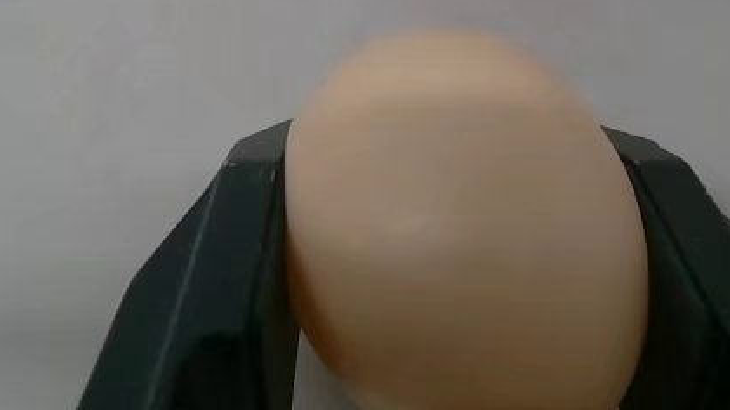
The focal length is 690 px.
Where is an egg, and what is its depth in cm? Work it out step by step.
Position in the image: (468, 261)
Edge pixels: (287, 250), (645, 250)
Size in pixels = 645 - 287 = 358 px
Physical size: about 3.6 cm
Distance = focal length * physical size / size in pixels = 690 * 3.6 / 358 = 6.9 cm
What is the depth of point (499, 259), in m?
0.06
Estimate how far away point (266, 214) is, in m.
0.07
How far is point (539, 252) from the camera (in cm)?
6.5
